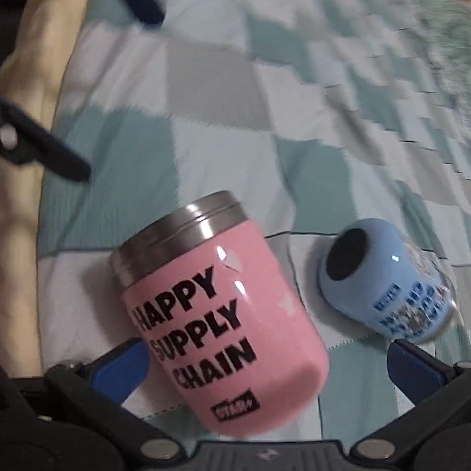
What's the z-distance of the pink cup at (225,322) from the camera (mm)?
158
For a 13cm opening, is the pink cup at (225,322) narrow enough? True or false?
True
